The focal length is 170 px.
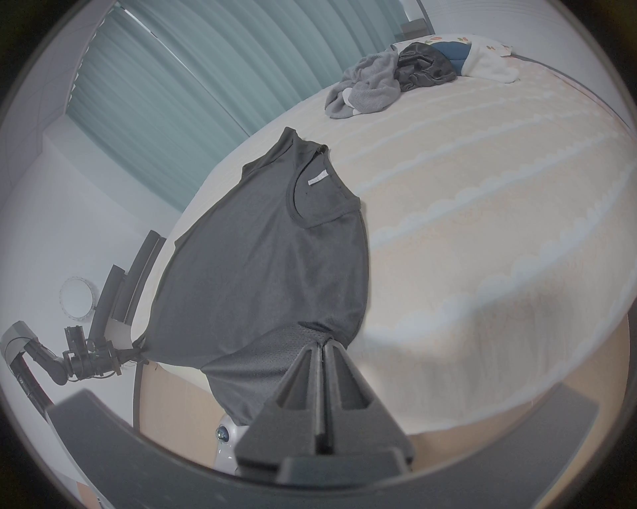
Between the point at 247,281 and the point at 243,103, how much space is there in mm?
1710

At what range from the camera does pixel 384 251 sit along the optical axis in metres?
0.14

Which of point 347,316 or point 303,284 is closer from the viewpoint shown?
point 347,316

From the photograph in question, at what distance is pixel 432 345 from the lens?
88 mm

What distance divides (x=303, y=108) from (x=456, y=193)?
0.91 metres

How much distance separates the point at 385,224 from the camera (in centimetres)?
14.8

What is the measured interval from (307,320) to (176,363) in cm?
28.6

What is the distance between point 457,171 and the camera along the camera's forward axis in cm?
13.1

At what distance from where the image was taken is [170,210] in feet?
6.49

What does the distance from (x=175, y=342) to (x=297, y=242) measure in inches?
11.48

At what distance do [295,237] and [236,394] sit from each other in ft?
0.59

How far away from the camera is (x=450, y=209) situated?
121 millimetres

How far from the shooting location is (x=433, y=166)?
0.488ft

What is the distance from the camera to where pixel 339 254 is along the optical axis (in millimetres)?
145

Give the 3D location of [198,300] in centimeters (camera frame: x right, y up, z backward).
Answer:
(-19.8, -7.6, -24.4)

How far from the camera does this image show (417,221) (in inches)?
5.25

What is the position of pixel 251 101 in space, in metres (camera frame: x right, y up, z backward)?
(-0.564, 1.307, -1.100)

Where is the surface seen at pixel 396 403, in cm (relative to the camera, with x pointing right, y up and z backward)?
(5.1, -9.6, -8.3)

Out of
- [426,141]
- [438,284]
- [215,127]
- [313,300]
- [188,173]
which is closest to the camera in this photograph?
[438,284]

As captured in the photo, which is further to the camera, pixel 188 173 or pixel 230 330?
pixel 188 173

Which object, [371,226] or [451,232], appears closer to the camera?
[451,232]

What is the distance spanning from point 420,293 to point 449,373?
0.06 meters

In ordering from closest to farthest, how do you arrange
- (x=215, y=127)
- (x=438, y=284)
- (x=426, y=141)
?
(x=438, y=284), (x=426, y=141), (x=215, y=127)
